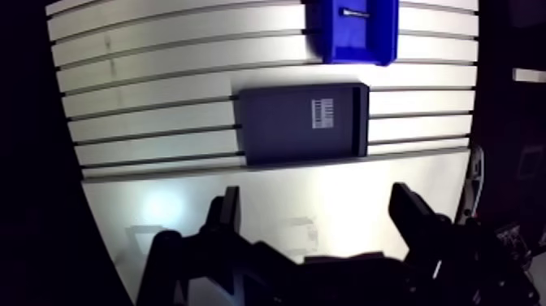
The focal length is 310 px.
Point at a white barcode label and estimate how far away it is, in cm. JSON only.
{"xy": [322, 112], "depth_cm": 51.2}
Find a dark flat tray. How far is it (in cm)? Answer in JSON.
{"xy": [276, 126], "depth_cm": 52.1}
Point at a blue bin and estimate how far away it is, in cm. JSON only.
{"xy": [358, 54], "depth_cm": 45.9}
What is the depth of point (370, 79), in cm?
49.6
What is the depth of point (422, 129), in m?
0.534
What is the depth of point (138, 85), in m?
0.491
